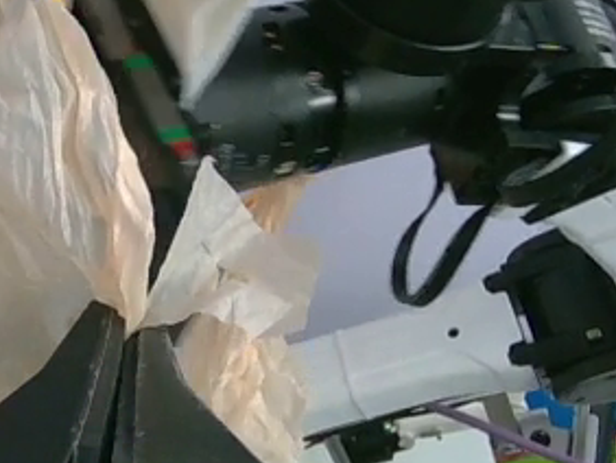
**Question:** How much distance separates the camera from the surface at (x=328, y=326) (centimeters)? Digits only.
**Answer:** 96.0

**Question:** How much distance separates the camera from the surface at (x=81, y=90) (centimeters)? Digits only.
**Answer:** 15.7

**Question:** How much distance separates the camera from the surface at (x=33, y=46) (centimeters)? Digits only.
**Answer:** 16.2

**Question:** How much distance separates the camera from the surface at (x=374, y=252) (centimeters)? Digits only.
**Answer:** 90.5

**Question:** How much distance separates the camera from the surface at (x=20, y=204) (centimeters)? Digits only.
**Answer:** 15.0

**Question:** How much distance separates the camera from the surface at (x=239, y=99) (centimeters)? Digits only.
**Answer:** 24.8

